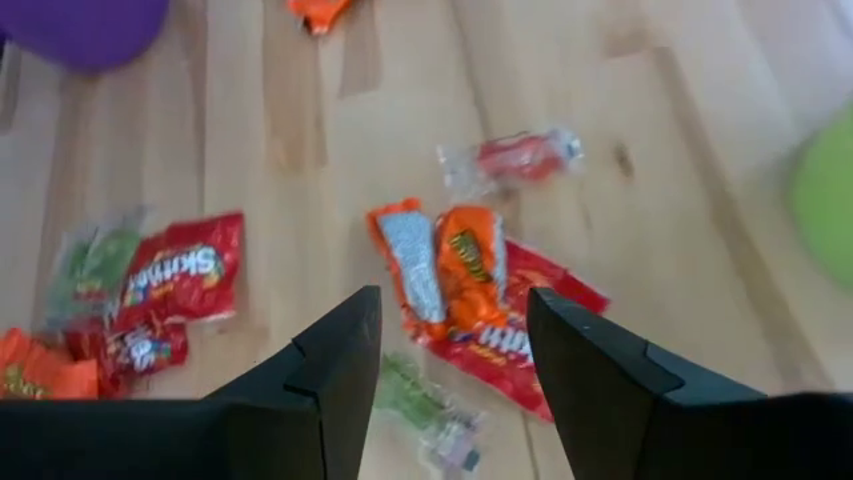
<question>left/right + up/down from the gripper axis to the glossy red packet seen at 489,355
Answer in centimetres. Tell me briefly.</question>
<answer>It's 2.2 centimetres to the right and 7.7 centimetres down.</answer>
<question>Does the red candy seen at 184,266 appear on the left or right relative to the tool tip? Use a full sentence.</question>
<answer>Relative to the gripper, the red candy seen at 184,266 is on the left.</answer>
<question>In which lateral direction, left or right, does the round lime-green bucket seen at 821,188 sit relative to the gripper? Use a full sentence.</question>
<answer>The round lime-green bucket seen at 821,188 lies to the gripper's right.</answer>
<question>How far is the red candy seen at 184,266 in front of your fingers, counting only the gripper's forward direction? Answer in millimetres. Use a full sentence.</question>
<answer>Only counting the approach direction, the red candy seen at 184,266 is forward of the fingertip plane by 136 millimetres.</answer>
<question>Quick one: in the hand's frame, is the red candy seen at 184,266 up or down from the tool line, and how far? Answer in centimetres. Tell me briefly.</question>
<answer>It's 4.9 centimetres down.</answer>
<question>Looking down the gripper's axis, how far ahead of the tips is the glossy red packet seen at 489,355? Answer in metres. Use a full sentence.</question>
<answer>For the fingertips to be even with the glossy red packet seen at 489,355, the arm must advance 0.088 metres.</answer>
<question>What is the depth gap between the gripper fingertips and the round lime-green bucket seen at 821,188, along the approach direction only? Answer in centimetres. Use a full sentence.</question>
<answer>Counting only the direction the gripper points, the round lime-green bucket seen at 821,188 is ahead of the jaw tips by 9.5 centimetres.</answer>
